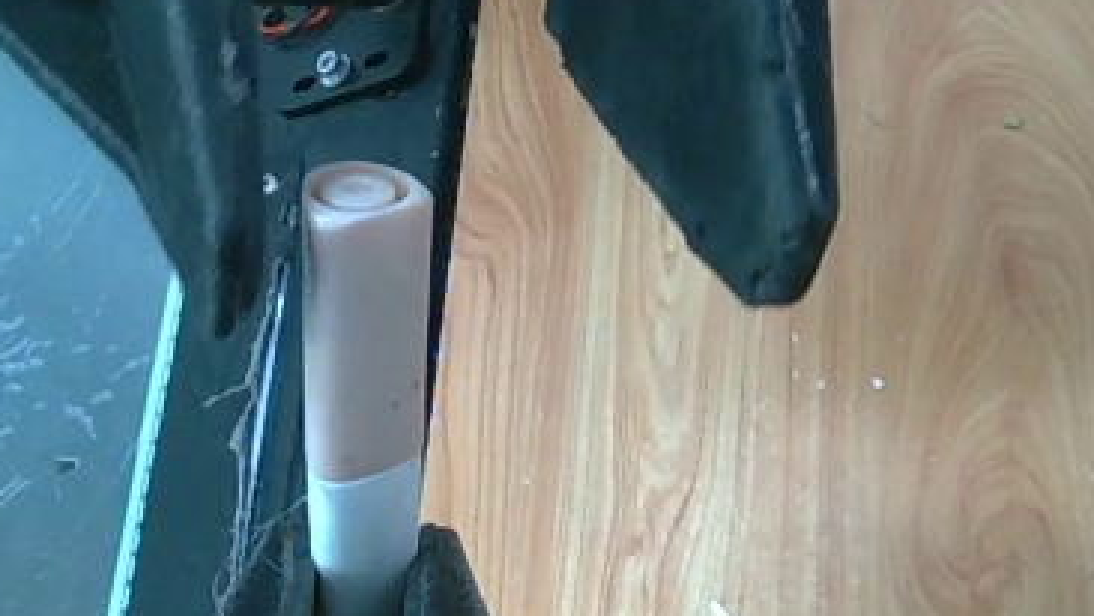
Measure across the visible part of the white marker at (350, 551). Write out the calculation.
Real span: about 1.1 cm
Edge pixels: (312, 551), (413, 551)
Span in pixels = 413 - 312 = 101 px
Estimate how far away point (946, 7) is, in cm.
31.9
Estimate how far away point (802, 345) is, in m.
0.31
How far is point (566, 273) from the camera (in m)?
0.36
